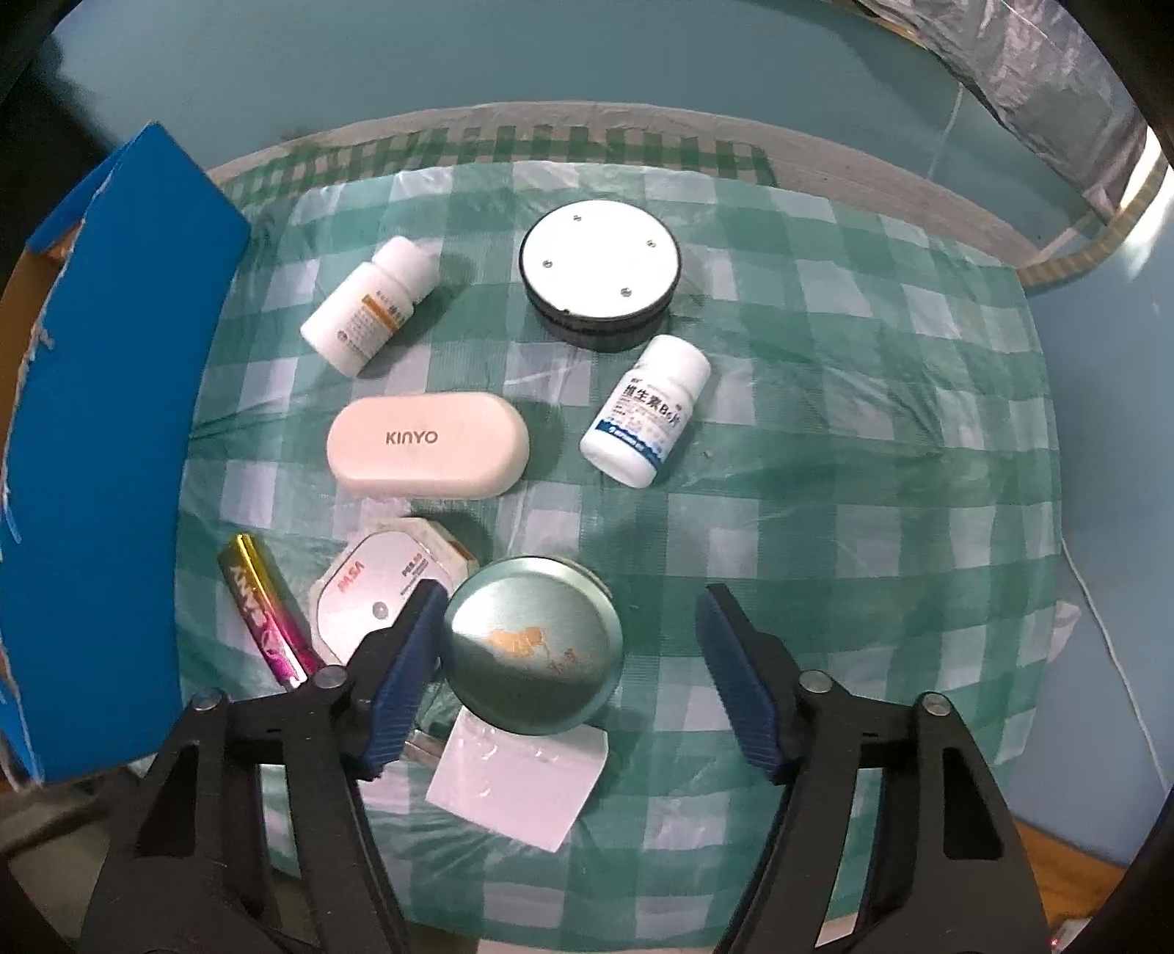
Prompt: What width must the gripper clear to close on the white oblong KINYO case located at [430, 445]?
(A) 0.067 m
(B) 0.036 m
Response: B

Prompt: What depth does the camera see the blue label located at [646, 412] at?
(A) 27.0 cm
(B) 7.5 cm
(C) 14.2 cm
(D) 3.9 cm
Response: C

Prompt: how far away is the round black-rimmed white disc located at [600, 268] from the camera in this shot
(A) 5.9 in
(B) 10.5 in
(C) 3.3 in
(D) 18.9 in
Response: A

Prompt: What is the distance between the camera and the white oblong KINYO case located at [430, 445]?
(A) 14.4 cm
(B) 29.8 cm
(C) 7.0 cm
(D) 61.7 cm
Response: A

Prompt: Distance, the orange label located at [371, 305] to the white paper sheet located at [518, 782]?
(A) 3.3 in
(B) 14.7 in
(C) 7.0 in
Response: C

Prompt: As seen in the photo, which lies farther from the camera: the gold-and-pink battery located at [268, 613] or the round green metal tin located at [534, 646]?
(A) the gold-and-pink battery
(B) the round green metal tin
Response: A

